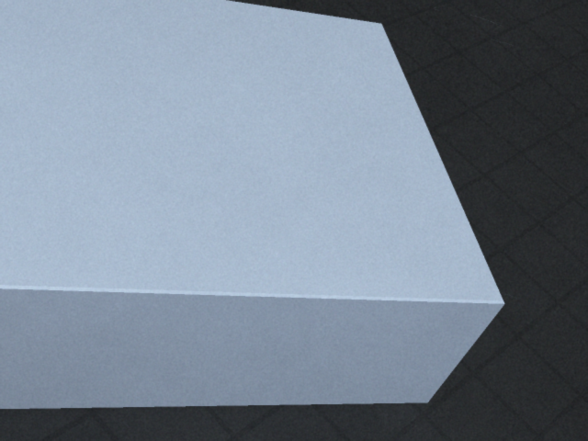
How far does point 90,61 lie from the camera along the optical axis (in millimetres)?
399

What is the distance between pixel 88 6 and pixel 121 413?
162mm

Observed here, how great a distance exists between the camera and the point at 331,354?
387mm

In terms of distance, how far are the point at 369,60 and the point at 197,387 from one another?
0.17 meters

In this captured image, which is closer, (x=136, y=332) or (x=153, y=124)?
(x=136, y=332)

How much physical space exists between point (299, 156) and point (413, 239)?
5.4 centimetres

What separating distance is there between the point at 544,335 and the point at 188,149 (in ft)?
0.66

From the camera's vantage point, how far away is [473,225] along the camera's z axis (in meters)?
0.52

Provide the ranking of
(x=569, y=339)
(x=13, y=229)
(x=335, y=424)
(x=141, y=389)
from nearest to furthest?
(x=13, y=229) < (x=141, y=389) < (x=335, y=424) < (x=569, y=339)

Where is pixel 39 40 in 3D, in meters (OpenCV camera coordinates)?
(-0.096, -0.068, 0.396)

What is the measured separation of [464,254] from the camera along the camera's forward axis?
0.40 m

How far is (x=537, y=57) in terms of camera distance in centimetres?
65.8

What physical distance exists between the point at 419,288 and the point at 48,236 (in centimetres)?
13.2

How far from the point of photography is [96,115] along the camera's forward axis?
38.0cm

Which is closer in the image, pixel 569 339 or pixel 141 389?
pixel 141 389

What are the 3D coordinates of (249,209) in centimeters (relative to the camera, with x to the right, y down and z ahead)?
(-1.6, -0.4, 37.4)

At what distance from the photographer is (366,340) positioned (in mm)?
385

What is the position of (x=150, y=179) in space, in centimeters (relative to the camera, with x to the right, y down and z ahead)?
(-5.0, -1.4, 36.7)

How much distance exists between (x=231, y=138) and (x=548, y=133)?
268 mm

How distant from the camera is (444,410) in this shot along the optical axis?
1.428ft

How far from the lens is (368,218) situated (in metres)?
0.39

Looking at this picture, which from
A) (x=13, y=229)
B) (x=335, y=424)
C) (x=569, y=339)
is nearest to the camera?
(x=13, y=229)
